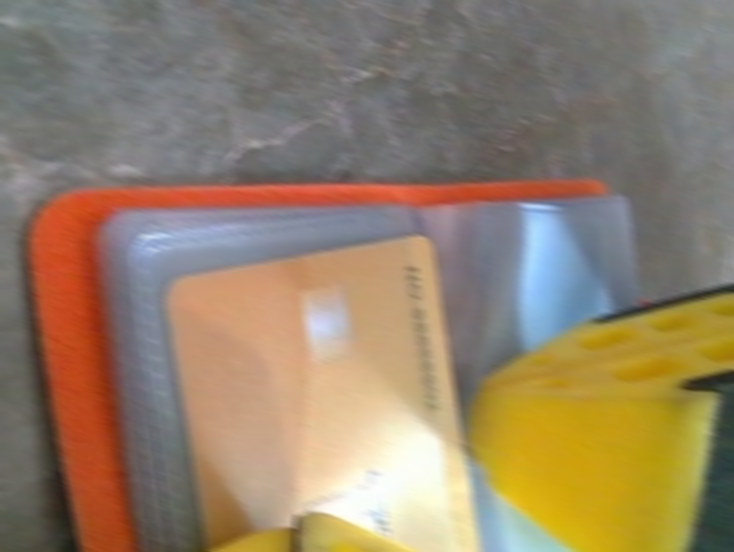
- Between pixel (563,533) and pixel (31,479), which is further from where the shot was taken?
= pixel (563,533)
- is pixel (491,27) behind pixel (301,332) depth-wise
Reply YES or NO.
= YES.
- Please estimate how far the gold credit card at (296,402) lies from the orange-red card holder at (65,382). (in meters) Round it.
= 0.03
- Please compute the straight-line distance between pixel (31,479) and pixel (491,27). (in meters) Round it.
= 0.15
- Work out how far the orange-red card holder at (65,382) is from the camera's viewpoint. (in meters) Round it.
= 0.08
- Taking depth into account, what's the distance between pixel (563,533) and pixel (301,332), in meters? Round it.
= 0.06
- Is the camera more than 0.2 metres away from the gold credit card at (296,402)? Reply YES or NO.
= NO.
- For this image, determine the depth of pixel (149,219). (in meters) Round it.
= 0.09
